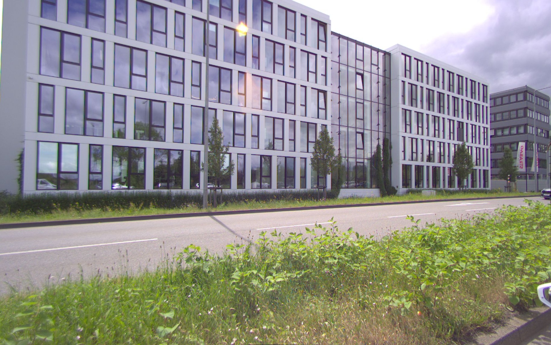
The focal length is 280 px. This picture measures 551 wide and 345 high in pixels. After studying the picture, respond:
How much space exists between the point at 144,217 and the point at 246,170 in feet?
51.1

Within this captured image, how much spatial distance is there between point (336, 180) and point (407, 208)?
18.8 meters

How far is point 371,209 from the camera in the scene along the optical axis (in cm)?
1269

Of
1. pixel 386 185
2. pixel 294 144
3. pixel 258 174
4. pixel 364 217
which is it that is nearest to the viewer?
pixel 364 217

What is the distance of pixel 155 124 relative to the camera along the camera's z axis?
21502 millimetres

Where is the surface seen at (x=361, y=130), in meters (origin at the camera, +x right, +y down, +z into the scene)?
(10.39, -5.19, 35.02)

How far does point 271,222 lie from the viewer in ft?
29.6

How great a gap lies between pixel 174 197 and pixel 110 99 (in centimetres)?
788

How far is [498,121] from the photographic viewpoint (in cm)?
6294

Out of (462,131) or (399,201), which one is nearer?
(399,201)

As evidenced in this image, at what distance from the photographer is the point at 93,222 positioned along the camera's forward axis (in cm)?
887

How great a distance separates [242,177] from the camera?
993 inches

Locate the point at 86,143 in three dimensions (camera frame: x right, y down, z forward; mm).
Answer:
(-12884, -2011, 19087)

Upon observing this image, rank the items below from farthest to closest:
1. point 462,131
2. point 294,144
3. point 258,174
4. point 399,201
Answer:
point 462,131 → point 294,144 → point 258,174 → point 399,201

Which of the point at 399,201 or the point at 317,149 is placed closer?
the point at 399,201

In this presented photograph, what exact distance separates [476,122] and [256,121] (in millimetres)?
41461

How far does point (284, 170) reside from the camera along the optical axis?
1082 inches

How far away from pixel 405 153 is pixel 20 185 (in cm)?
3857

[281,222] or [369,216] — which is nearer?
[281,222]

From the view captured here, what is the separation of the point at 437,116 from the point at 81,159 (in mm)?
43615

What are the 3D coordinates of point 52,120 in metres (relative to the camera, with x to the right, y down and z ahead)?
(-14.40, -3.36, 18.09)

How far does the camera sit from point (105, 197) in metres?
18.6

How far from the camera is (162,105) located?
21838 millimetres
